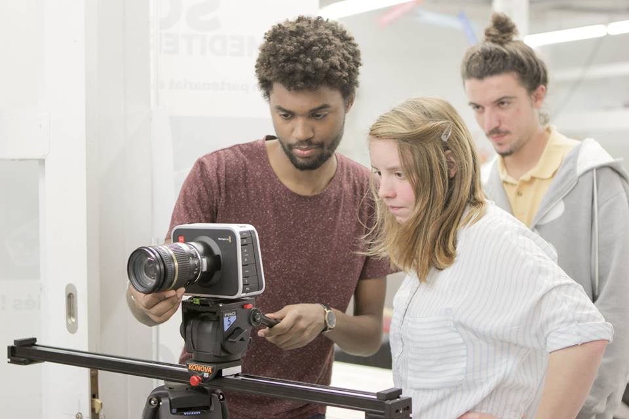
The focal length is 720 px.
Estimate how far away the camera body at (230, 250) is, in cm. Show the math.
Opposite edges: (172, 240), (259, 240)
True span ≈ 13.5 cm
Apparent span = 259 − 172 = 87 px
Distance = focal length × true span / apparent span = 720 × 13.5 / 87 = 111.7 cm
